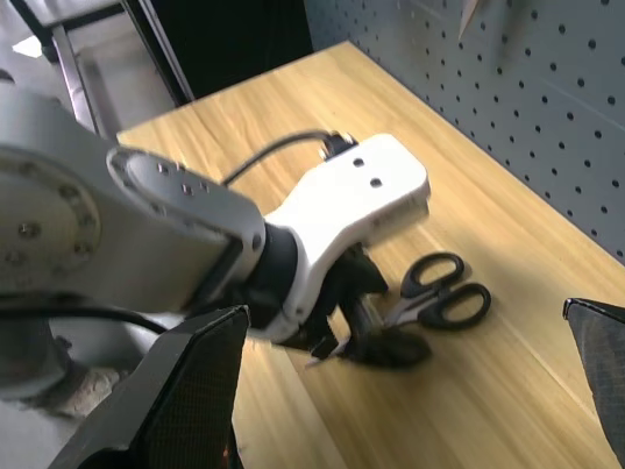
**What's the minimum gripper opening that fits around the small black-handled scissors at <425, 303> in m? Just the number.**
0.062

